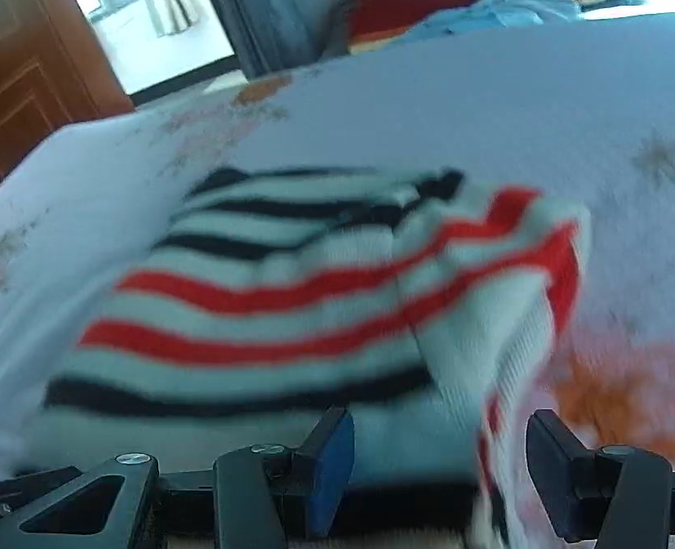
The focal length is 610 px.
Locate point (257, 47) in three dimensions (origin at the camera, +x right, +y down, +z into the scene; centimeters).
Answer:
(-27.0, -70.8, 182.5)

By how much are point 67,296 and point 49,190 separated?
0.211 metres

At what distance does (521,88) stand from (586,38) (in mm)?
88

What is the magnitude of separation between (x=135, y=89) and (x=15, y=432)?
363.2 centimetres

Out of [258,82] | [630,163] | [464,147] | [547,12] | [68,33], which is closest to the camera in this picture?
[630,163]

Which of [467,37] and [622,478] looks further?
[467,37]

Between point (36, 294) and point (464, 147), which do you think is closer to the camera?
point (464, 147)

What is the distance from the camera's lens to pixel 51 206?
20.96 inches

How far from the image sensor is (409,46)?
0.516m

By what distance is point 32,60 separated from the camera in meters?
2.093

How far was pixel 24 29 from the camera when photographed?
2.052 metres

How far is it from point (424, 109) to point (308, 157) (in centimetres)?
8.8

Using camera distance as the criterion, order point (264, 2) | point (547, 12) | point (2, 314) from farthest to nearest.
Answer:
point (264, 2)
point (547, 12)
point (2, 314)

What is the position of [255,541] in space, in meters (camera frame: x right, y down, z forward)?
(-0.011, 0.033, 0.070)

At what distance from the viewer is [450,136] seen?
1.243 feet

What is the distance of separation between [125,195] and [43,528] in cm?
45.2

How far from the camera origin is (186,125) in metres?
0.557

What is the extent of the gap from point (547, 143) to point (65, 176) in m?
0.468

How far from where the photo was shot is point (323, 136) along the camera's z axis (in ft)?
1.449

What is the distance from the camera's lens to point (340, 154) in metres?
0.411

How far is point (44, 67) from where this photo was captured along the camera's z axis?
2.151 metres

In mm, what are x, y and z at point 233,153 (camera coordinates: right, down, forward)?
(-85, -94, 474)

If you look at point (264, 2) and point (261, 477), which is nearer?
point (261, 477)
